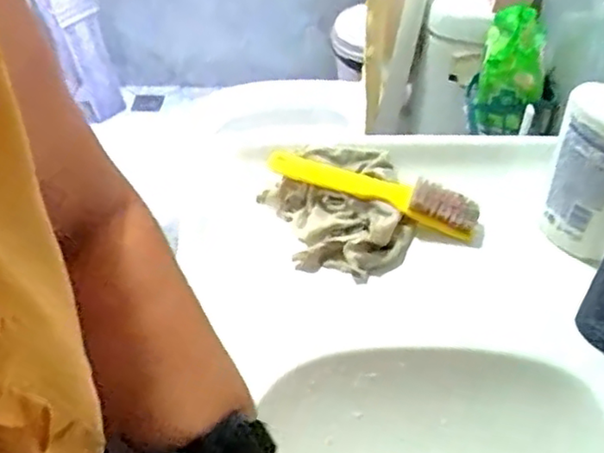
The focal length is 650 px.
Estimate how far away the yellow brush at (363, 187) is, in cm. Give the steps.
Edge pixels: (274, 151), (478, 224)
Actual size across the view ≈ 20.7 cm
Size in the image = √((478 - 274)² + (224 - 151)²) = 217 px
Depth = focal length · actual size / size in the image = 650 · 20.7 / 217 = 62.0 cm
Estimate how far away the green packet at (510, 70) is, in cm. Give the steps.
Edge pixels: (507, 6), (507, 136)
Actual size across the view ≈ 18.7 cm
Size in the image = 136 - 6 = 130 px
Depth = focal length · actual size / size in the image = 650 · 18.7 / 130 = 93.5 cm
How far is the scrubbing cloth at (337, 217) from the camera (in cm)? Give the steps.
Edge pixels: (258, 196), (415, 234)
Actual size across the view ≈ 15.4 cm
Size in the image = √((415 - 258)² + (234 - 196)²) = 162 px
Depth = focal length · actual size / size in the image = 650 · 15.4 / 162 = 61.8 cm
